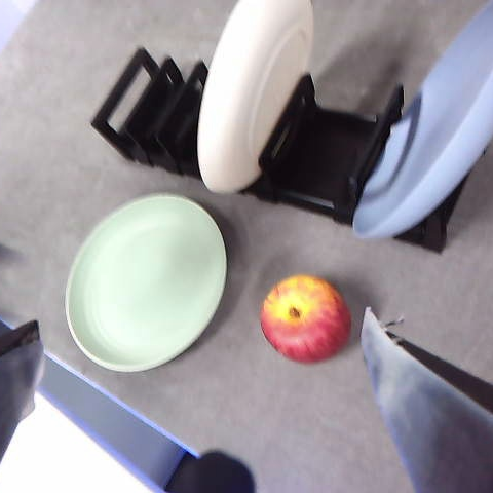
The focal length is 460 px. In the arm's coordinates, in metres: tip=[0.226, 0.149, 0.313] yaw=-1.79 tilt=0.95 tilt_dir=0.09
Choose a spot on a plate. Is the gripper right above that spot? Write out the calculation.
Plate: at (145, 285)
Going straight down, the gripper lands at: (346, 448)
Error right in the image: about -0.198 m
Error up in the image: about 0.174 m
Image right, in the arm's axes = (cos(yaw), sin(yaw)) = (cos(-1.79), sin(-1.79)) = (-0.217, -0.976)
Image up, in the arm's axes = (-sin(yaw), cos(yaw)) = (0.976, -0.217)
Move = error right * image right + error up * image up = -0.198 * (-0.217, -0.976) + 0.174 * (0.976, -0.217) = (0.213, 0.155) m
Target = tip + move = (0.226, 0.149) + (0.213, 0.155) = (0.439, 0.304) m
Length of the move = sqrt(0.213^2 + 0.155^2) = 0.263 m
Lined up (within 0.02 m)? 0.263 >= 0.02, so no
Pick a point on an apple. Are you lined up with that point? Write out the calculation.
Apple: at (305, 313)
Going straight down, the gripper lands at: (346, 448)
Error right in the image: about -0.010 m
Error up in the image: about 0.092 m
Image right, in the arm's axes = (cos(yaw), sin(yaw)) = (cos(-1.79), sin(-1.79)) = (-0.217, -0.976)
Image up, in the arm's axes = (-sin(yaw), cos(yaw)) = (0.976, -0.217)
Move = error right * image right + error up * image up = -0.010 * (-0.217, -0.976) + 0.092 * (0.976, -0.217) = (0.092, -0.010) m
Target = tip + move = (0.226, 0.149) + (0.092, -0.010) = (0.318, 0.139) m
Length of the move = sqrt(0.092^2 + (-0.010)^2) = 0.093 m
Lined up (within 0.02 m)? 0.093 >= 0.02, so no
